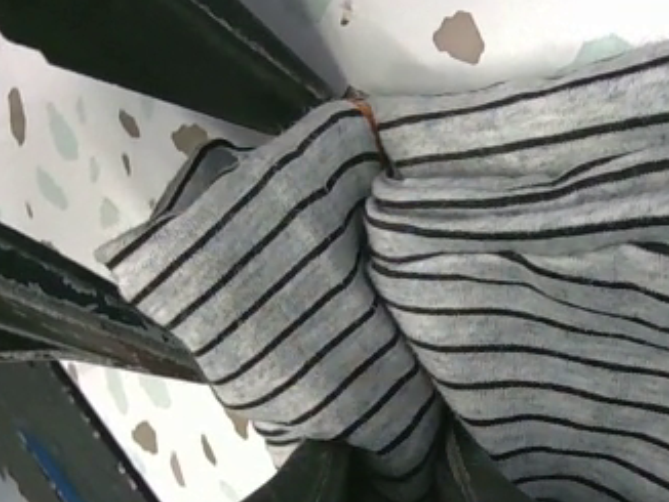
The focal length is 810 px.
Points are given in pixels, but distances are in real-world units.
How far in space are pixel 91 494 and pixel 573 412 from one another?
266 mm

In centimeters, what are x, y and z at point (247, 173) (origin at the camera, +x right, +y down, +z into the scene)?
(-1.2, -1.1, 11.9)

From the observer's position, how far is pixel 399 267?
12.1 centimetres

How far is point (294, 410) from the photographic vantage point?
12.5 centimetres

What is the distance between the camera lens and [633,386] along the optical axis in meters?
0.10

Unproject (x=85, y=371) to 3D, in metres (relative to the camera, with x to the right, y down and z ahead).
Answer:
(-0.091, 0.044, 0.300)

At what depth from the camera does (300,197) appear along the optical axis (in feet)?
0.40

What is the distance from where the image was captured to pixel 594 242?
0.10m

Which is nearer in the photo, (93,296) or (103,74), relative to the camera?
(93,296)

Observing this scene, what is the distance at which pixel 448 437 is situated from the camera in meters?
0.12

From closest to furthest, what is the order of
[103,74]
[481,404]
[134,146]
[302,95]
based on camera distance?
[481,404]
[302,95]
[103,74]
[134,146]

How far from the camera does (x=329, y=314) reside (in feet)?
0.41

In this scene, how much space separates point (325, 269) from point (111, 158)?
13.0 centimetres

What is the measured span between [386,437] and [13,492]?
346mm

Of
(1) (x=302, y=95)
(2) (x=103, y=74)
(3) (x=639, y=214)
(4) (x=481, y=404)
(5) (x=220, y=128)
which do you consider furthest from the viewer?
(5) (x=220, y=128)

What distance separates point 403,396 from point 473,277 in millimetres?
24

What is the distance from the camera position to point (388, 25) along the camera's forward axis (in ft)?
0.46

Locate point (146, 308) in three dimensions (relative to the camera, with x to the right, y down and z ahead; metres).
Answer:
(-0.027, 0.009, 0.121)

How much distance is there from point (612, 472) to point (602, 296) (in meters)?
0.03

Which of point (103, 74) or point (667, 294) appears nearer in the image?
point (667, 294)

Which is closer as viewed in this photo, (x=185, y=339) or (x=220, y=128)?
(x=185, y=339)

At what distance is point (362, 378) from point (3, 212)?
23.7 cm

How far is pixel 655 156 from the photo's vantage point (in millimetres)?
98
